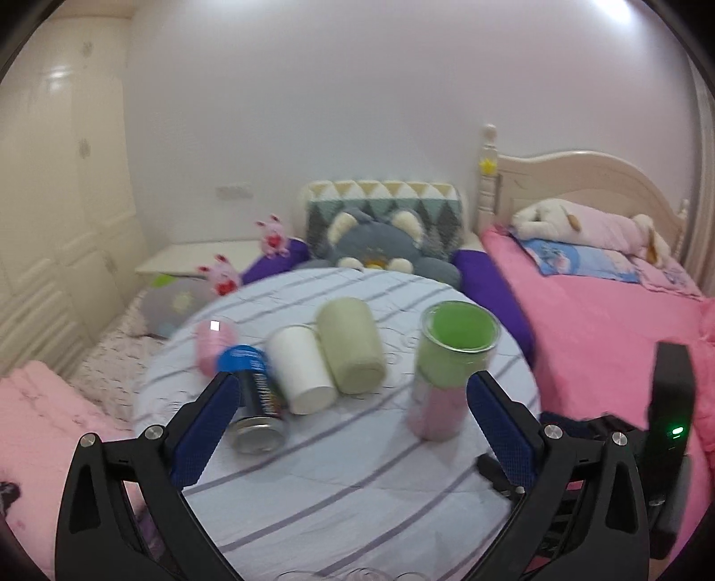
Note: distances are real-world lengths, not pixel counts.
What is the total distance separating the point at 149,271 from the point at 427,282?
151.2 centimetres

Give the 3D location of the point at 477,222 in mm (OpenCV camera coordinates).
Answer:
(589, -336, 1159)

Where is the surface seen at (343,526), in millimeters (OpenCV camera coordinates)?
(-7, 194, 170)

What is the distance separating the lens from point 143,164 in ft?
4.319

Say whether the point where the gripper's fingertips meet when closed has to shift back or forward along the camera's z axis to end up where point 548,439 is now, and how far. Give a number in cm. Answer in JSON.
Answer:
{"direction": "back", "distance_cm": 7.3}

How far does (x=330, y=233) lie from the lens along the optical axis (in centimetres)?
105.9

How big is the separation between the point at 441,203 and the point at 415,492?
1.053 meters

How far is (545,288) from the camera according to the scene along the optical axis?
0.739 m

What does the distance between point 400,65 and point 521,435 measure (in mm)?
1317

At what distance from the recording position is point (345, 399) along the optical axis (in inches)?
11.70

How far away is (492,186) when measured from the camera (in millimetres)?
1053

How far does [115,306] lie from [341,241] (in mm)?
1673

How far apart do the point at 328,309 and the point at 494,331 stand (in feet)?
0.661

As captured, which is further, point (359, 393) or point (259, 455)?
point (359, 393)

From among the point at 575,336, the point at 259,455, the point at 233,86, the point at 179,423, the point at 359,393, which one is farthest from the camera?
the point at 233,86

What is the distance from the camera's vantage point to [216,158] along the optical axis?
4.109 feet

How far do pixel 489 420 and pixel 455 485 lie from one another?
17.6 centimetres

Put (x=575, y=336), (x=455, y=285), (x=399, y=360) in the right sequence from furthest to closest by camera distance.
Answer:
(x=455, y=285) > (x=575, y=336) > (x=399, y=360)

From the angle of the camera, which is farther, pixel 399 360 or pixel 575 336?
pixel 575 336

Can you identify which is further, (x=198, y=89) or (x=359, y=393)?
(x=198, y=89)

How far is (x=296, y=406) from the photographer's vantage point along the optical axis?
0.261 meters

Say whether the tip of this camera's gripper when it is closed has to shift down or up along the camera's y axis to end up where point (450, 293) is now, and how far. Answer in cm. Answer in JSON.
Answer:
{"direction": "up", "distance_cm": 3.6}

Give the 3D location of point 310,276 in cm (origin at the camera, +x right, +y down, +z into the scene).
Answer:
(-8.4, -3.7, 55.9)

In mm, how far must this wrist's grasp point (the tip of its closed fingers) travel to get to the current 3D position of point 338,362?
162

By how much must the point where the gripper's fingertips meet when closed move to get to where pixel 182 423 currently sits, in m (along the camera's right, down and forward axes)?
(-0.054, 0.006, -0.062)

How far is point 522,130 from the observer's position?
35.48 inches

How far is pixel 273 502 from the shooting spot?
18.9cm
